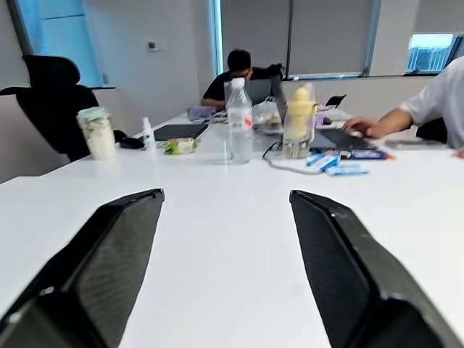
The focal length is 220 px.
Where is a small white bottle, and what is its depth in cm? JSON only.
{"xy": [239, 105], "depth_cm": 58.3}
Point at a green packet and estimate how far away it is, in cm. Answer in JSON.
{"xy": [181, 145], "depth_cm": 75.6}
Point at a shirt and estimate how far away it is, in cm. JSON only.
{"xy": [440, 99], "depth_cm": 79.6}
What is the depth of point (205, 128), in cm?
112.0
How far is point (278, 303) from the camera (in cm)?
24.0
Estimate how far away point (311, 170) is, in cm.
58.3
